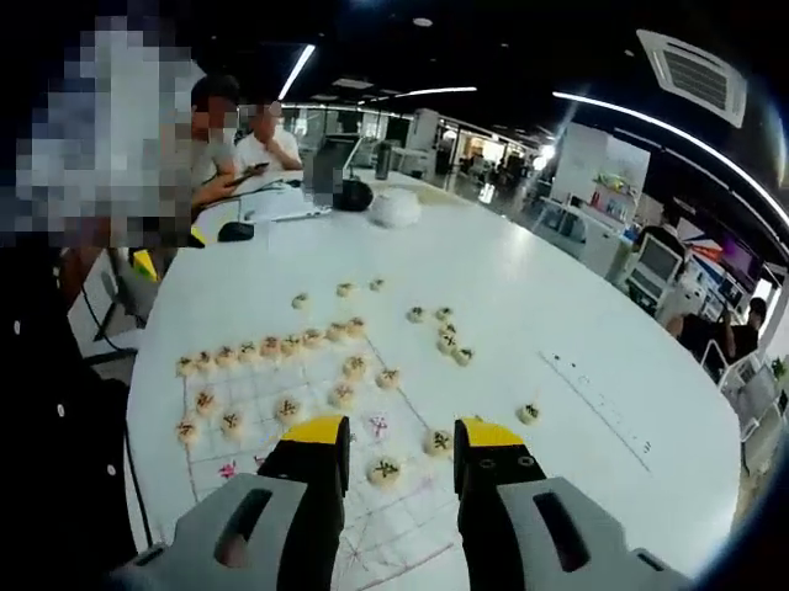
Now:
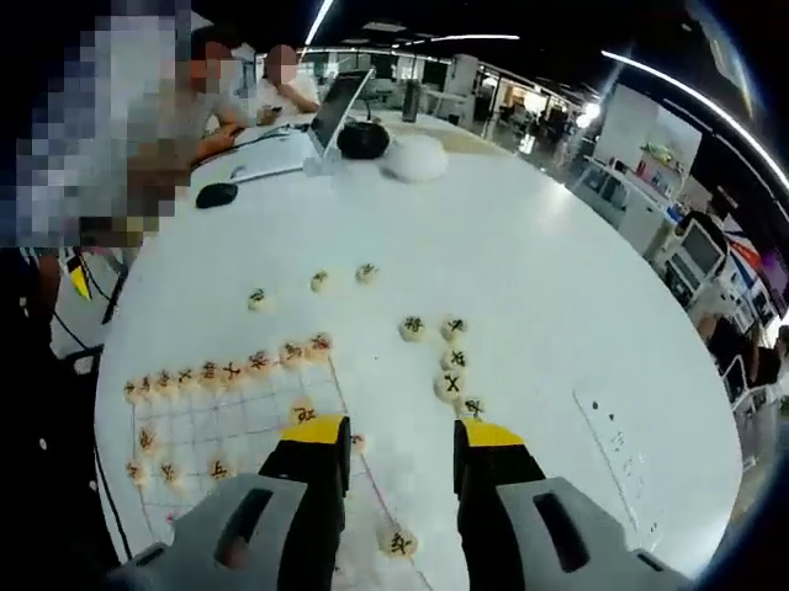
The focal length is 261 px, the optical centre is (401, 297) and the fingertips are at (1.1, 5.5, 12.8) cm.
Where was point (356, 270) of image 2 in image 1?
[370, 282]
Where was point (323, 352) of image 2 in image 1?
[360, 330]
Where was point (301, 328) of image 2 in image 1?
[338, 317]
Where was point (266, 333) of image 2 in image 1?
[312, 320]
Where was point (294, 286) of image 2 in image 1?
[321, 292]
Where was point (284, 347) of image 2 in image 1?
[331, 326]
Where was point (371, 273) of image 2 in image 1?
[381, 284]
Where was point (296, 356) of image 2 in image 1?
[341, 332]
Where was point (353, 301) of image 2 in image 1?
[371, 301]
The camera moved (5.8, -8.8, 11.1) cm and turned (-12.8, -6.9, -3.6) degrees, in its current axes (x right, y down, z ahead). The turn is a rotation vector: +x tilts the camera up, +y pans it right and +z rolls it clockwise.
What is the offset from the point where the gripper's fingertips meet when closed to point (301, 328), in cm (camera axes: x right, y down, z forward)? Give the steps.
Same point in image 1: (338, 317)
Lens distortion: small
Without the rotation = (338, 317) rotated by (12.8, 6.9, 3.6) degrees = (371, 256)
Shift in y = 256 - 328 = -72 px
Pixels from centre = 256 - 297 = -41 px
Depth = (focal length * move down - pixels from centre * move ahead) / shift = (261 * (-8.8) - (-41) * 11.1) / (-72) = (-2296.8 - (-455.1)) / (-72) = -1841.7 / (-72) = 25.6 cm
Right of the camera: about -10.3 cm
Down from the camera: about 3.2 cm
Offset = (right, down, depth) - fingertips = (-10.3, 3.2, 25.6) - (1.1, 5.5, 12.8) = (-11.4, -2.3, 12.8) cm
Would the fingertips close on that exact spot? no
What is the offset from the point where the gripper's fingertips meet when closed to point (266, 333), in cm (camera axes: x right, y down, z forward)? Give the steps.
Same point in image 1: (312, 320)
Lens distortion: too large to triangulate
Depth: about 23.9 cm
Right of the camera: about -13.7 cm
Down from the camera: about 3.7 cm
Offset = (right, down, depth) - fingertips = (-13.7, 3.7, 23.9) - (1.1, 5.5, 12.8) = (-14.8, -1.8, 11.1) cm
Would the fingertips close on that exact spot? no
